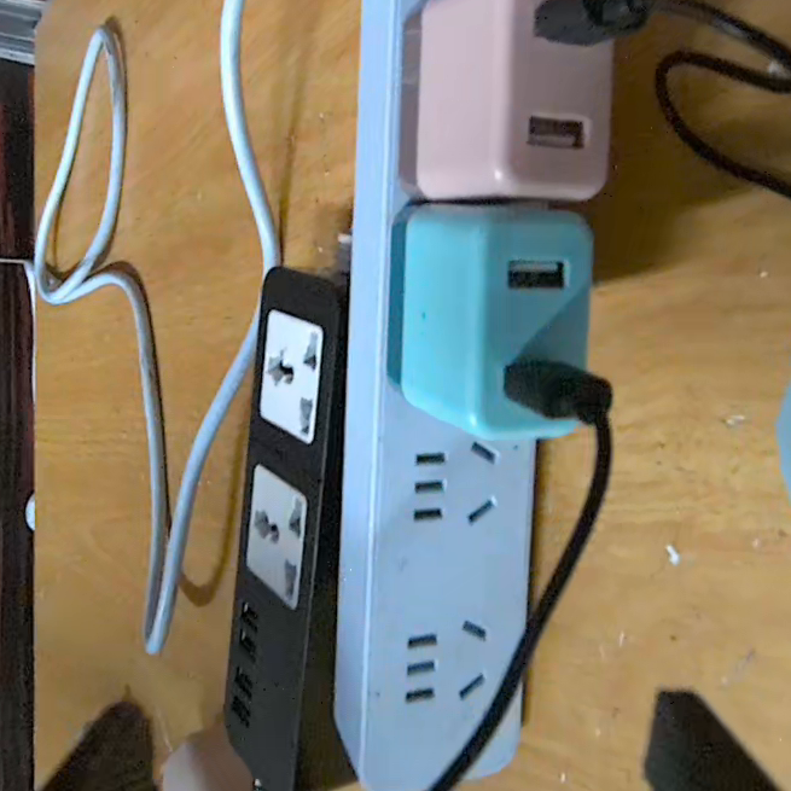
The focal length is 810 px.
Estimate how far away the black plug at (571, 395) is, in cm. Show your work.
Actual size ≈ 1.9 cm
Opposite edges: (504, 373), (609, 408)
Apparent size = √((609 − 504)² + (408 − 373)²) = 111 px
Distance = focal length × actual size ÷ apparent size = 810 × 1.9 ÷ 111 = 13.9 cm
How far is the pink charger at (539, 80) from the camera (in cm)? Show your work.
Actual size ≈ 3.7 cm
Opposite edges: (420, 76), (612, 84)
Apparent size = √((612 − 420)² + (84 − 76)²) = 192 px
Distance = focal length × actual size ÷ apparent size = 810 × 3.7 ÷ 192 = 15.6 cm
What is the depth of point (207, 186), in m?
0.38
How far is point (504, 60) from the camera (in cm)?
14.3
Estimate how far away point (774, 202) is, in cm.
16.4
